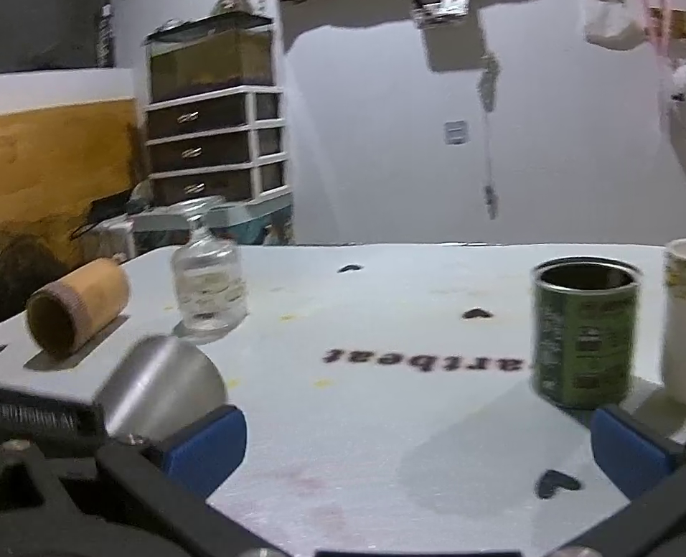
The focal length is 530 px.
1. How far back from the lens is the green tin at (585, 336)?
a) 0.133 m
b) 0.435 m
c) 0.293 m
d) 0.197 m
c
2. Measure the spot at (585, 1) to the green tin at (585, 336), straight line.
a) 1.063 m
b) 2.246 m
a
3. What distance separates the spot at (13, 214) from the camera?
a) 0.593 m
b) 0.300 m
c) 1.171 m
d) 2.313 m
c
4. What's the spatial distance between the spot at (23, 49) and the spot at (13, 214)?
a) 0.894 m
b) 0.132 m
c) 0.472 m
d) 0.250 m
c
5. How far into the scene is the spot at (301, 309), counting from the camera?
a) 0.547 m
b) 0.372 m
a
6. What distance separates the spot at (669, 176) from the spot at (247, 242)?
a) 1.007 m
b) 0.473 m
a
7. Please verify whether the lens is less than 0.7 m from the spot at (485, 208).
a) Yes
b) No
b
